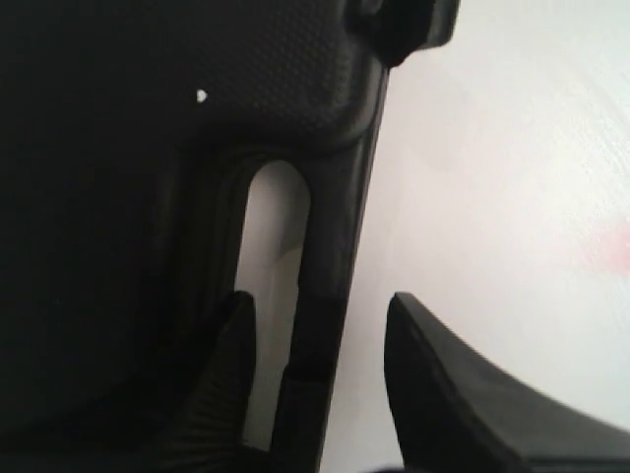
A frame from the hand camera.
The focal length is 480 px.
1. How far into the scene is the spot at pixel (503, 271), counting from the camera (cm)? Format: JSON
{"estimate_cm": 15.8}
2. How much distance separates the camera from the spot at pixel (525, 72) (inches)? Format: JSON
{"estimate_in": 6.0}
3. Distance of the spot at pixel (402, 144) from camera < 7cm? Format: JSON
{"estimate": false}
